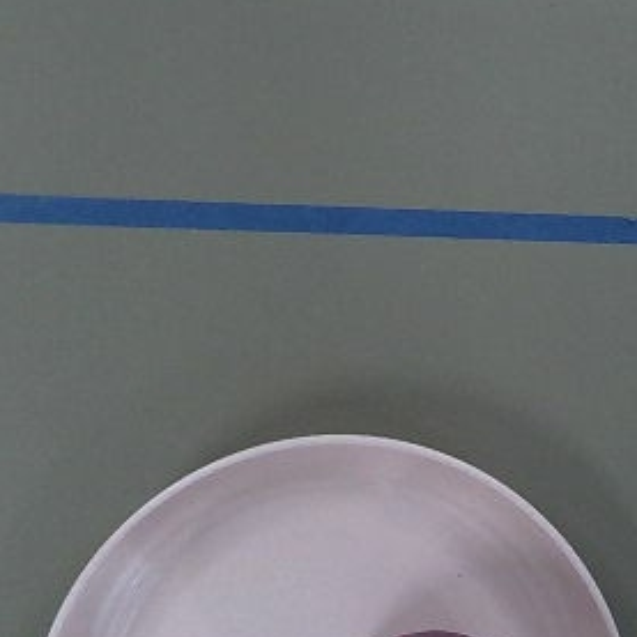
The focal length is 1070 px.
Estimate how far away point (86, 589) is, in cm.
34.8
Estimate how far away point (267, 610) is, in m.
0.37
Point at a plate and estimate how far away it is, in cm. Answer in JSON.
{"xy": [208, 628], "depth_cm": 37.0}
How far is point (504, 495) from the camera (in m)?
0.36
